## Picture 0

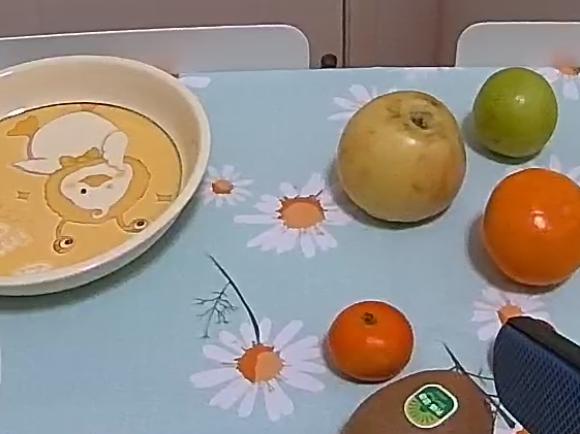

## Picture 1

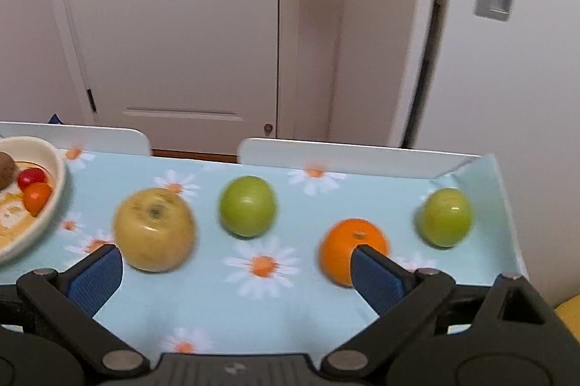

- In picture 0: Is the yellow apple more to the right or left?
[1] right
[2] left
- [1] right
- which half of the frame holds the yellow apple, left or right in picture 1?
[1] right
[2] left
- [2] left
